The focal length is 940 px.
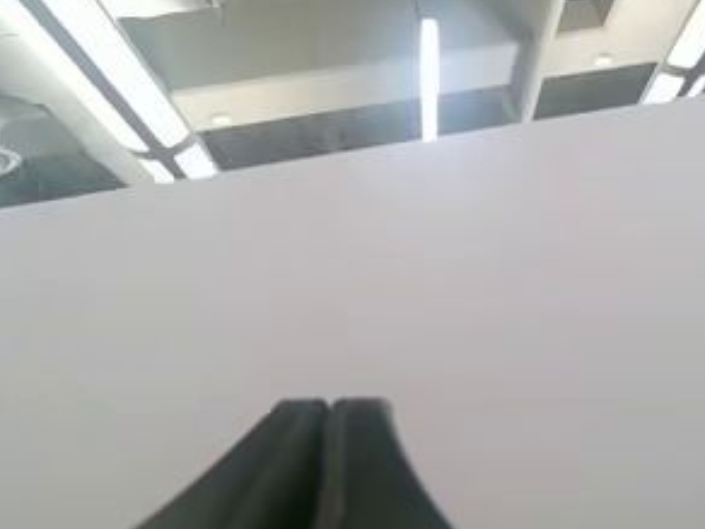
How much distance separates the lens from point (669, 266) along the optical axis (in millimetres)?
519

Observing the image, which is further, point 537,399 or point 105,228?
point 105,228

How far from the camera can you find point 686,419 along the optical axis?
0.497 m

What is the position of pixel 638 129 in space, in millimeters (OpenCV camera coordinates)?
(170, -81, 545)

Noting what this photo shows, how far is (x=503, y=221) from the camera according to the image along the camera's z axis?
0.537 meters

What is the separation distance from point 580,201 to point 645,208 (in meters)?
0.038

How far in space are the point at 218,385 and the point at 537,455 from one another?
17.8cm

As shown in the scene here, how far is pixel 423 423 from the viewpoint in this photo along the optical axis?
0.512 meters

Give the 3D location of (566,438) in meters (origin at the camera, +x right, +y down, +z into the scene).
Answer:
(0.115, 0.093, 0.502)

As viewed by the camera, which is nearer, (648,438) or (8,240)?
(648,438)

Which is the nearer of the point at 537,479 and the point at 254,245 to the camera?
the point at 537,479

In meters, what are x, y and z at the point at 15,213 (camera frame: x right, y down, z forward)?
(-0.198, -0.031, 0.575)

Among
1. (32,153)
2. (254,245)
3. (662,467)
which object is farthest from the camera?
(32,153)

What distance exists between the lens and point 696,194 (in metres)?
0.529

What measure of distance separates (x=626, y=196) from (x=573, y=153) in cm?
4.0

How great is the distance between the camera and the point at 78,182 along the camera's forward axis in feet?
14.121

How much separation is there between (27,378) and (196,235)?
0.398 feet

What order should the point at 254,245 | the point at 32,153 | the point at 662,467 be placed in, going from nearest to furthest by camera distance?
the point at 662,467
the point at 254,245
the point at 32,153

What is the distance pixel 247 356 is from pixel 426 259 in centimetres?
11.3

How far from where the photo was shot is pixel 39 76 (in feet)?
11.537

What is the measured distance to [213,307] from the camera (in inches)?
21.40

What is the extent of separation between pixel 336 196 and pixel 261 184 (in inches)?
1.79

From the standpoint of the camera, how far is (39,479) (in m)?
0.529
